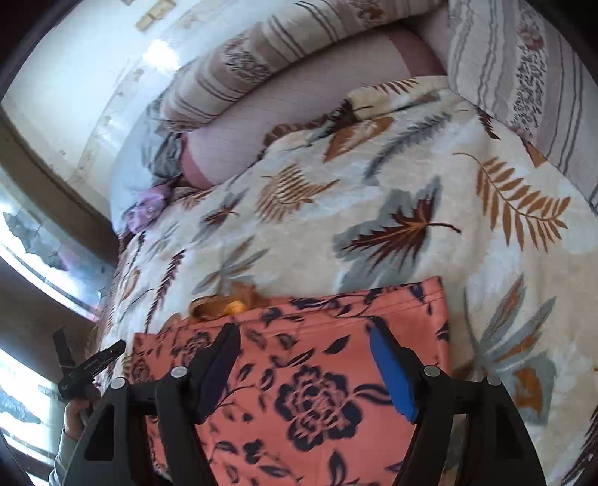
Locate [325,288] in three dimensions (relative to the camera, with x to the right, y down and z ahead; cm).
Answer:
(2.5, 2.8, 25.2)

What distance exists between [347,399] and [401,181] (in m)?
0.258

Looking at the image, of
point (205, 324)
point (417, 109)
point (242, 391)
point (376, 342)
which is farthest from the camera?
point (417, 109)

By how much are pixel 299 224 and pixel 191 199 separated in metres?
0.457

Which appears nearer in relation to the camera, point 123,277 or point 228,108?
point 228,108

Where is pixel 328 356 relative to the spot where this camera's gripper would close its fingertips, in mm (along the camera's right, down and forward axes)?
(21, 43, 53)

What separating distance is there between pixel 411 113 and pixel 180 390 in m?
0.500

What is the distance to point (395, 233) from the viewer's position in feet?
0.787

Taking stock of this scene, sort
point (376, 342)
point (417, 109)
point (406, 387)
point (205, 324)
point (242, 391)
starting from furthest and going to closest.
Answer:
point (417, 109) → point (205, 324) → point (242, 391) → point (376, 342) → point (406, 387)

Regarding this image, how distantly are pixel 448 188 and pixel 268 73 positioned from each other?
44.5cm

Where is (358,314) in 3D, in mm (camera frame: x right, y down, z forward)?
(48, 44, 191)

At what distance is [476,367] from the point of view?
0.423 ft

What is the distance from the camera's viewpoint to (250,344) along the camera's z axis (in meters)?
0.229

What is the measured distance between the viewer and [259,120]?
471 millimetres

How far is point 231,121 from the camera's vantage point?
48.5 centimetres

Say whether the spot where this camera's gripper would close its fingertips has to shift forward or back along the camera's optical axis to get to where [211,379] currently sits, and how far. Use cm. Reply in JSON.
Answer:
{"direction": "back", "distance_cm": 5.5}

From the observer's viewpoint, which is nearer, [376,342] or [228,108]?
[376,342]

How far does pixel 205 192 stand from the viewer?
0.600 metres

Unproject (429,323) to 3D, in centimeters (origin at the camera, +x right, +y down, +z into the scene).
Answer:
(9.7, 4.6, 15.1)

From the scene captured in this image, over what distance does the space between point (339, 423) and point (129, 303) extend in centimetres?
64.9

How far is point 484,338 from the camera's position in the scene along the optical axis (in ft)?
0.449

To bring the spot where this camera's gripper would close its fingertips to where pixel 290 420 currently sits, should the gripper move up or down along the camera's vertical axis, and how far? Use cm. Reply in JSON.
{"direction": "down", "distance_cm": 9.8}

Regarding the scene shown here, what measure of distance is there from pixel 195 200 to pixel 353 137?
1.526ft

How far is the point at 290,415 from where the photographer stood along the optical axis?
0.546 feet

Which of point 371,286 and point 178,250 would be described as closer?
point 371,286

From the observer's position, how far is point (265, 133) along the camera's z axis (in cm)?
49.1

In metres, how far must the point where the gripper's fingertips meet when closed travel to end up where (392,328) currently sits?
0.081
